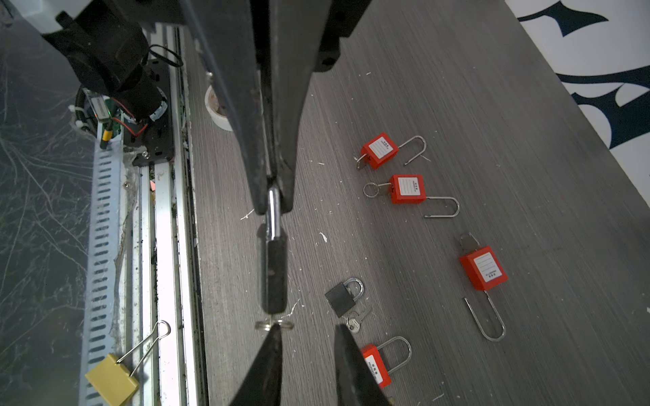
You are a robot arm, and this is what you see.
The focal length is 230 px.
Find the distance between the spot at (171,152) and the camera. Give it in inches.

14.1 in

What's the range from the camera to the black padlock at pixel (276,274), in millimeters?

87 mm

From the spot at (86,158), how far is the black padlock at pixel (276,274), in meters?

0.438 m

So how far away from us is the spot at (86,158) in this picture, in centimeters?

35.4 cm

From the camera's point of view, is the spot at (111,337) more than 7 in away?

Yep

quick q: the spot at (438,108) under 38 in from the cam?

Yep

